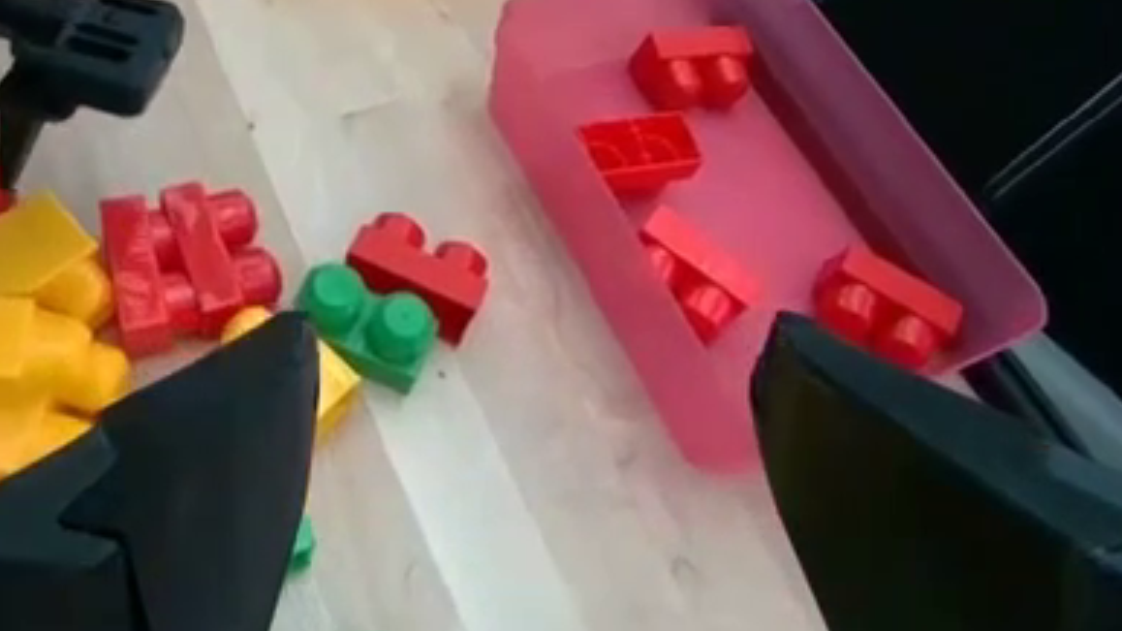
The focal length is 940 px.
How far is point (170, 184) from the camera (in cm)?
45.1
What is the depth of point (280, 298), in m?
0.428
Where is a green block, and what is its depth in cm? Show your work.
Location: (376, 327)
Edge pixels: (301, 296), (425, 352)
Apparent size = √((425 − 301)² + (352 − 296)²) = 136 px
Actual size ≈ 5.8 cm
Distance = focal length × actual size / apparent size = 940 × 5.8 / 136 = 40.1 cm
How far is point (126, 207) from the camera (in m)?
0.407
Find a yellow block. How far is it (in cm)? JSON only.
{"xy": [21, 254], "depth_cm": 38.3}
